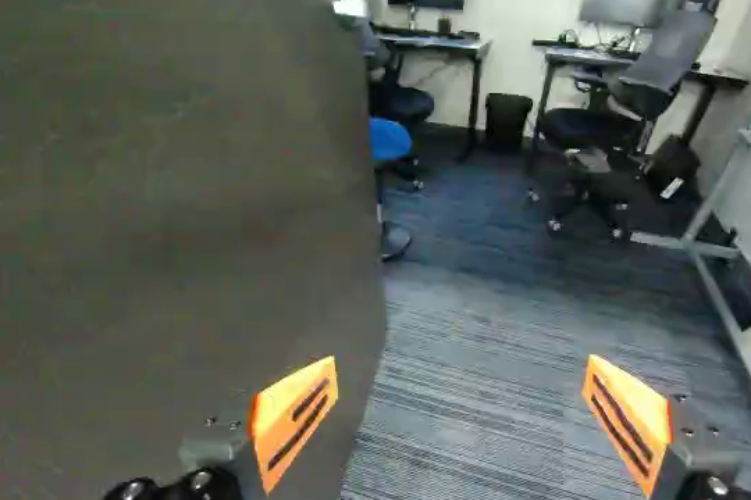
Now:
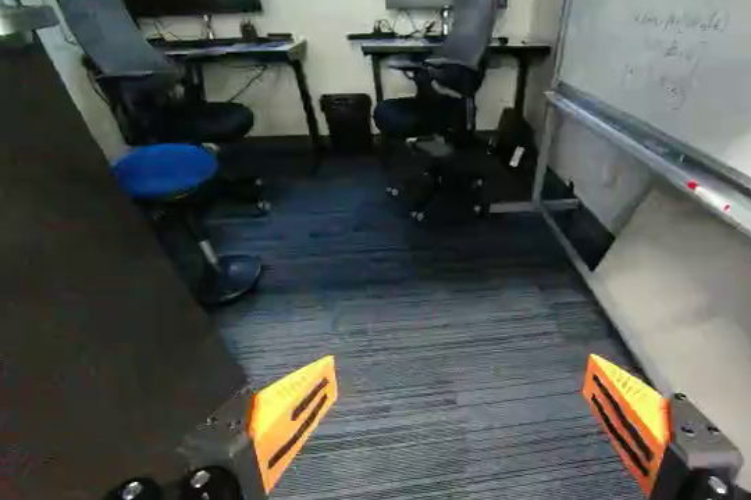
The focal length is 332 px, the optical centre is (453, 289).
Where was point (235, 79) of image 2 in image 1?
[420, 68]
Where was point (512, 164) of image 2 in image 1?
[663, 195]
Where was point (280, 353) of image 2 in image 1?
[413, 316]
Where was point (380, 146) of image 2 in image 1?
[528, 149]
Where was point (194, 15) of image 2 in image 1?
[402, 6]
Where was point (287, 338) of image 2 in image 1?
[421, 305]
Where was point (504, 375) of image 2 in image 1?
hidden
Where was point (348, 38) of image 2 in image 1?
[532, 43]
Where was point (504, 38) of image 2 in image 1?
[697, 64]
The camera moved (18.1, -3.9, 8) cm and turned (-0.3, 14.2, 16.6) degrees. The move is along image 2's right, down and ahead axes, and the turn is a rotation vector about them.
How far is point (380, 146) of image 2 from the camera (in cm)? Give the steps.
In image 1: (528, 149)
Lens distortion: small
Without the rotation = (528, 149) rotated by (0.3, -14.2, -16.6) degrees = (403, 145)
Disparity in x = 403 - 380 = 23 px
Pixels from centre = 403 - 453 = -50 px
Depth = (focal length * move right - pixels from centre * move ahead) / disparity = (332 * 18.1 - (-50) * 8) / 23 = (6009.2 - (-400)) / 23 = 6409.2 / 23 = 278.7 cm
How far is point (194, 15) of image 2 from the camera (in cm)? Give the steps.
In image 1: (402, 6)
Lens distortion: too large to triangulate
Depth ≈ 217.0 cm
